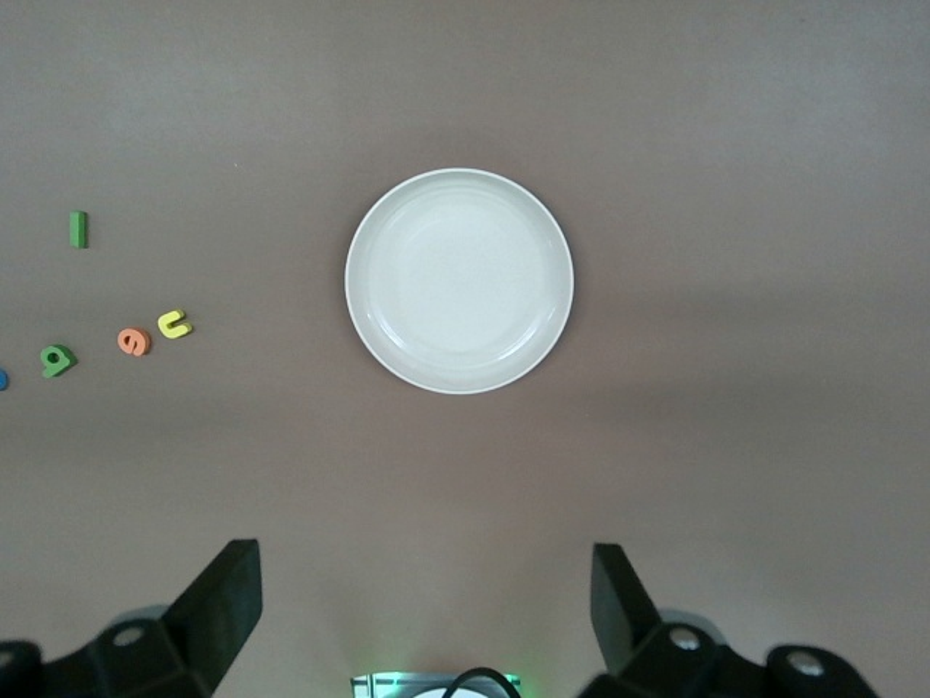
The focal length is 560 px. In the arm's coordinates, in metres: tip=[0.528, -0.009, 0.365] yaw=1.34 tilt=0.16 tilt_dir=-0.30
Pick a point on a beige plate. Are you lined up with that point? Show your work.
Beige plate: at (461, 281)
Spot straight below the gripper: (456, 306)
Offset right in the picture ≈ 0.005 m
Offset up in the picture ≈ 0.024 m
Picture right, in the arm's axes = (cos(yaw), sin(yaw)) = (cos(1.34), sin(1.34)) = (0.229, 0.973)
Picture up, in the arm's axes = (-sin(yaw), cos(yaw)) = (-0.973, 0.229)
Move = offset right × picture right + offset up × picture up = 0.005 × (0.229, 0.973) + 0.024 × (-0.973, 0.229) = (-0.022, 0.010) m
Goal = tip + move = (0.528, -0.009) + (-0.022, 0.010) = (0.506, 0.001) m
Distance to move = √((-0.022)² + 0.010²) = 0.024 m
Lined up (within 0.02 m)? 0.024 ≥ 0.02, so no
